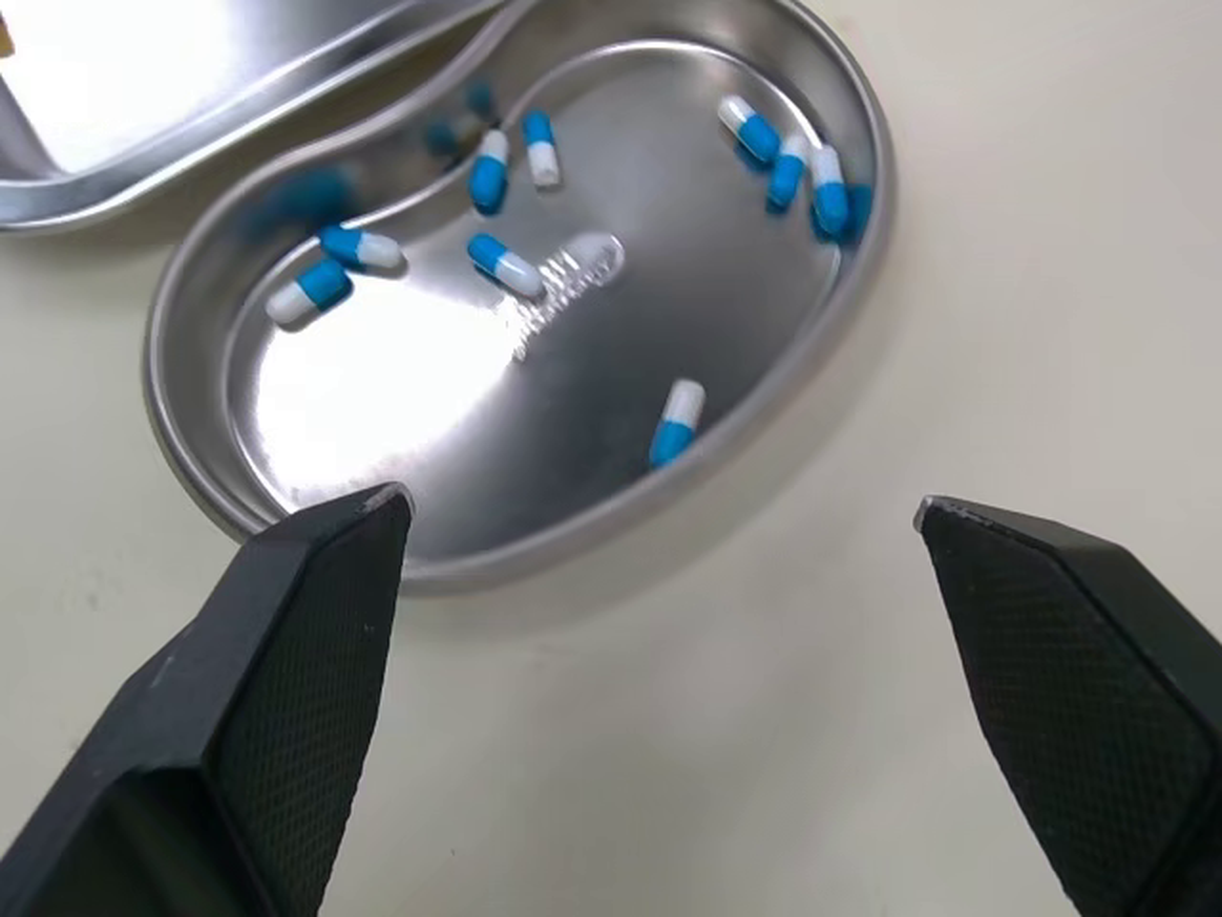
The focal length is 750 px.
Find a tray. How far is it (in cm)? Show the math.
Position in the image: (510, 411)
Edge pixels: (205, 505), (859, 75)
Apparent size = √((859 - 205)² + (505 - 75)²) = 783 px
Physical size ≈ 17.4 cm
Distance from the camera = focal length × physical size / apparent size = 750 × 17.4 / 783 = 16.7 cm
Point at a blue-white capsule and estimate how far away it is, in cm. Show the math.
Position in the image: (493, 258)
Edge pixels: (470, 241), (542, 293)
Apparent size = √((542 - 470)² + (293 - 241)²) = 89 px
Physical size ≈ 2.2 cm
Distance from the camera = focal length × physical size / apparent size = 750 × 2.2 / 89 = 18.5 cm
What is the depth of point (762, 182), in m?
0.191
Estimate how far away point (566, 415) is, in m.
0.176
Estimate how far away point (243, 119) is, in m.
0.172
